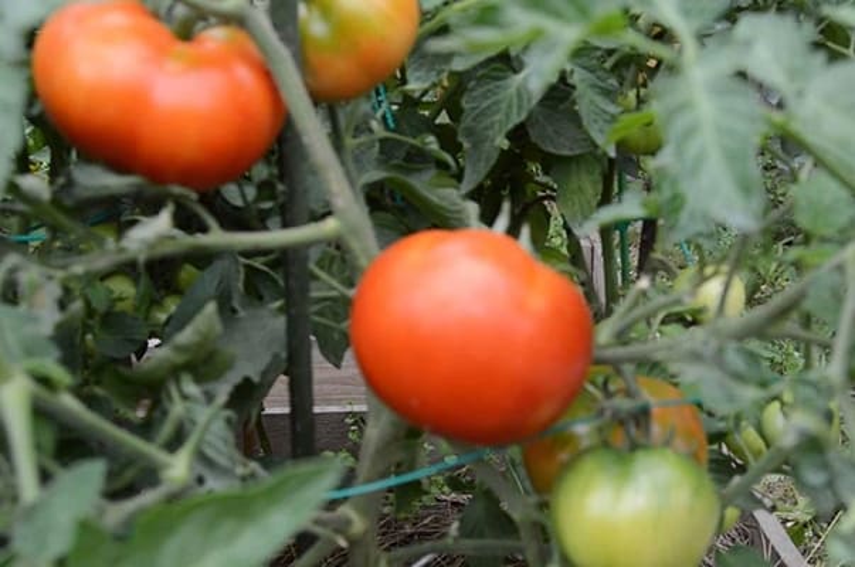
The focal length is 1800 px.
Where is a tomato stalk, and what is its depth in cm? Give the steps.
Position in the image: (207, 245)
Edge pixels: (57, 265), (341, 228)
Size in the image = √((341 - 57)² + (265 - 228)²) = 286 px
True size ≈ 10.2 cm
Distance = focal length · true size / size in the image = 1800 · 10.2 / 286 = 64.2 cm
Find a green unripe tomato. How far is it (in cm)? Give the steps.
Position in the image: (713, 292)
Edge pixels: (677, 278), (745, 305)
Size in the image = √((745 - 677)² + (305 - 278)²) = 73 px
True size ≈ 3.4 cm
Distance = focal length · true size / size in the image = 1800 · 3.4 / 73 = 83.8 cm
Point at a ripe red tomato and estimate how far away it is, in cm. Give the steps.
Position in the image: (470, 335)
Edge pixels: (356, 289), (583, 380)
Size in the image = √((583 - 356)² + (380 - 289)²) = 245 px
True size ≈ 8.1 cm
Distance = focal length · true size / size in the image = 1800 · 8.1 / 245 = 59.5 cm
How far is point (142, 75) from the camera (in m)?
0.620
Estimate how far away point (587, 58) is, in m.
0.830
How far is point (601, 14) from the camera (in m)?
0.556
